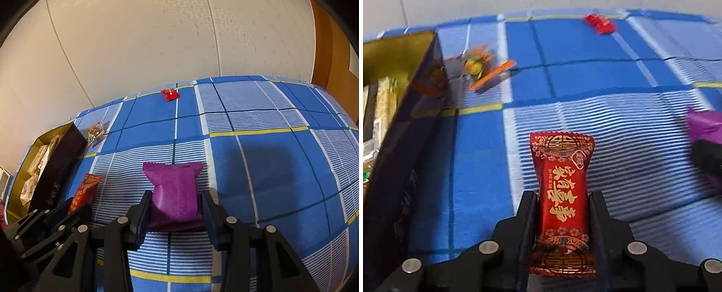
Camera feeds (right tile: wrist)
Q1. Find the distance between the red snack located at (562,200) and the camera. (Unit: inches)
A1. I'd estimate 4.5 inches.

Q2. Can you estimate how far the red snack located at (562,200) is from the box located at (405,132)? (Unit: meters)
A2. Estimated: 0.090 meters.

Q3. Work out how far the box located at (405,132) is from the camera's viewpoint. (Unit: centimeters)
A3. 12.6 centimeters.

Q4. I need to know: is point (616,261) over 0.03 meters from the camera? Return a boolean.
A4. True

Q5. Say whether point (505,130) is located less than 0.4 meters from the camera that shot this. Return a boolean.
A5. True

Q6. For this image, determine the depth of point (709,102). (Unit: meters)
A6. Somewhere near 0.200 meters.

